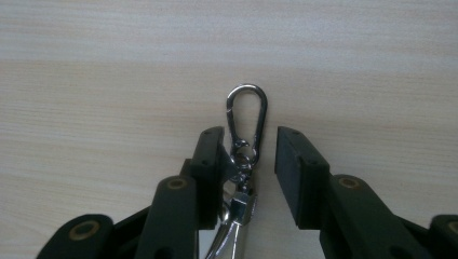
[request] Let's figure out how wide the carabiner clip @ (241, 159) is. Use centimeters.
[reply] 1.8 centimeters.
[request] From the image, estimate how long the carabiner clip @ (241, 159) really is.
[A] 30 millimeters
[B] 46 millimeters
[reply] [B]
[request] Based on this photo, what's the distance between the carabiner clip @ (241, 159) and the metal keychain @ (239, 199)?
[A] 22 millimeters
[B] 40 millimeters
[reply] [A]
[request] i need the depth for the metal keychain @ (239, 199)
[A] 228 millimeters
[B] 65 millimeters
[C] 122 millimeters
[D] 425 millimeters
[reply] [C]
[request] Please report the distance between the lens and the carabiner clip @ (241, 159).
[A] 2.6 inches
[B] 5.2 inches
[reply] [B]
